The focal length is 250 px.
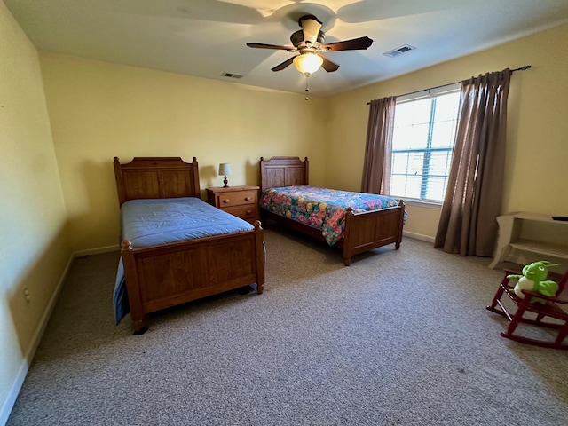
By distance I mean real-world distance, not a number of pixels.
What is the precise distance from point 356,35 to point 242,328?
125 inches

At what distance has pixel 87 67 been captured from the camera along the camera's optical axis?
3244mm

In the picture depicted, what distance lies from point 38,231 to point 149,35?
225 cm

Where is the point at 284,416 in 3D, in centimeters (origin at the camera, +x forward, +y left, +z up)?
(129, 0, -106)

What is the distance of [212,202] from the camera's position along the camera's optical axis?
404 centimetres

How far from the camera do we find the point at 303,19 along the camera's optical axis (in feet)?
7.54

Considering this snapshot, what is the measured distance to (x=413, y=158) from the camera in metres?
4.06

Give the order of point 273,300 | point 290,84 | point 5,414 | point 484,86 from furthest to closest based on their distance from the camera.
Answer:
1. point 290,84
2. point 484,86
3. point 273,300
4. point 5,414

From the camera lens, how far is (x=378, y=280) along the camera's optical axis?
2.72 metres

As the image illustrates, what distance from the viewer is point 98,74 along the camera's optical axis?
332 cm

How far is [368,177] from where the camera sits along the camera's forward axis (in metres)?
4.57

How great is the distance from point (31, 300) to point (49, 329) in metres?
0.31

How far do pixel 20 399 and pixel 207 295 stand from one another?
118cm

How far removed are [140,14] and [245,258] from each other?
2449 millimetres

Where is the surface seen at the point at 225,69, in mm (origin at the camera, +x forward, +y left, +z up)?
(3668, 866, 2136)

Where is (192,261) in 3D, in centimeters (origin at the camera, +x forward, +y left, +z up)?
(210, 78, -41)

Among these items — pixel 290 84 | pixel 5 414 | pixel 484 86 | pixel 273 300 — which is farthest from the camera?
pixel 290 84

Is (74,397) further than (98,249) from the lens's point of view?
No

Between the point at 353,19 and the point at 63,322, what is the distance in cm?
377

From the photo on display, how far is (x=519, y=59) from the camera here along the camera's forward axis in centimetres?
286

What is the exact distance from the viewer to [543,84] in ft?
8.96

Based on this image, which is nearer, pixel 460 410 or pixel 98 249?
pixel 460 410

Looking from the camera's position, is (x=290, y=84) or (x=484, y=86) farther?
(x=290, y=84)
